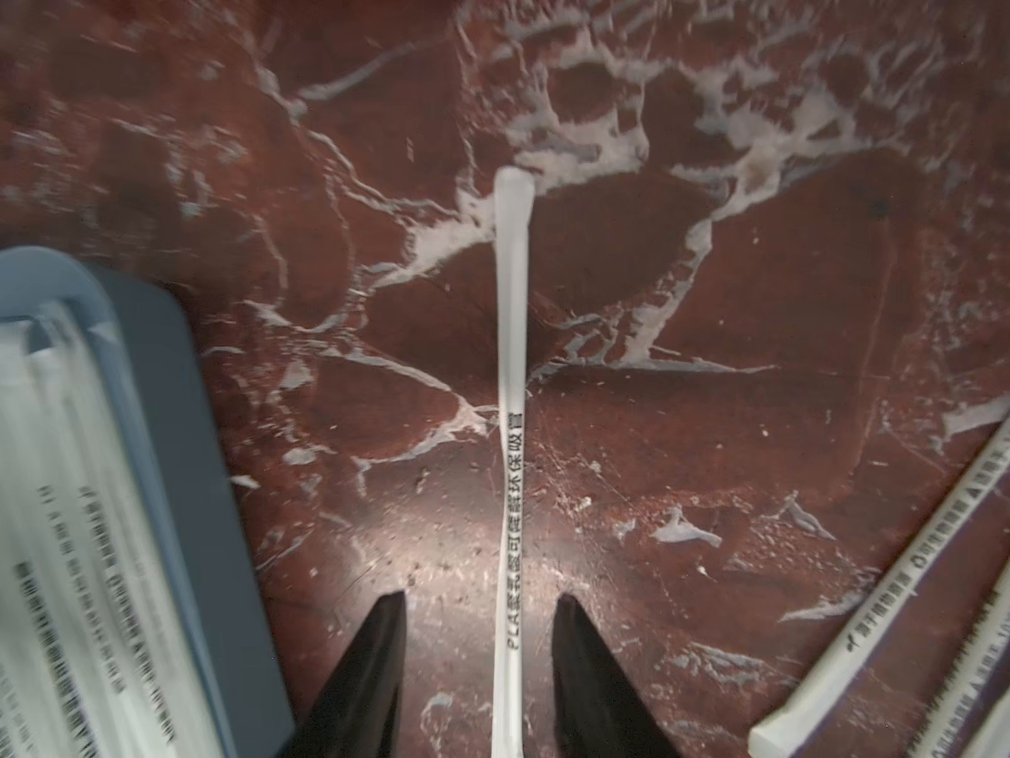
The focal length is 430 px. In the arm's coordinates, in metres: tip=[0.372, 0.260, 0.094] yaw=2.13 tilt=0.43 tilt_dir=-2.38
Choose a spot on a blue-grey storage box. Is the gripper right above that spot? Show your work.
Blue-grey storage box: pixel (187, 421)
Spot straight below the gripper: (494, 497)
Error right in the image ≈ -0.121 m
Error up in the image ≈ 0.030 m
Image right, in the arm's axes = (cos(yaw), sin(yaw)) = (cos(2.13), sin(2.13)) = (-0.531, 0.848)
Image up, in the arm's axes = (-sin(yaw), cos(yaw)) = (-0.848, -0.531)
Move = error right × image right + error up × image up = -0.121 × (-0.531, 0.848) + 0.030 × (-0.848, -0.531) = (0.039, -0.119) m
Target = tip + move = (0.372, 0.260) + (0.039, -0.119) = (0.411, 0.141) m
Length of the move = √(0.039² + (-0.119)²) = 0.125 m
Lined up (within 0.02 m)? 0.125 ≥ 0.02, so no
